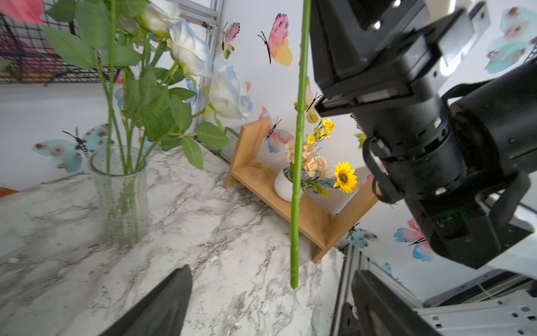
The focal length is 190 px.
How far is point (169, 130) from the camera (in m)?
0.294
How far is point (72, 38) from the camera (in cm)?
23.3
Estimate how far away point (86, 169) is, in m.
0.491
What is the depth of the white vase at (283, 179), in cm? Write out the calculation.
Physical size ≈ 9.4 cm
Edges: (283, 167), (283, 199)
Size in pixels = 199 − 167 = 32 px
Distance = focal length × physical size ÷ size in pixels = 190 × 9.4 ÷ 32 = 55.8 cm
